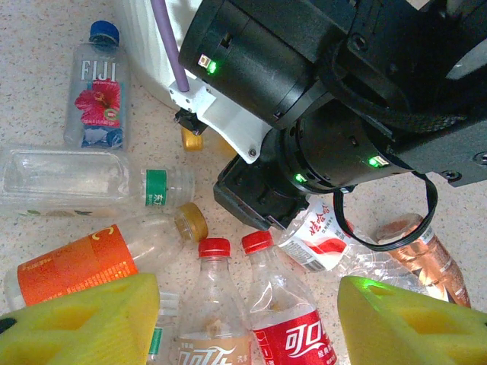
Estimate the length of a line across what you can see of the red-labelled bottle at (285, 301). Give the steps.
Actual size ~ 6.2 cm
Opposite edges: (248, 317), (310, 292)
Size in pixels = sqrt((310 - 248)**2 + (317 - 292)**2) = 67 px
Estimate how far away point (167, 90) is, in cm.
33.0
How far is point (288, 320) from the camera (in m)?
0.254
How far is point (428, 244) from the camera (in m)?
0.307
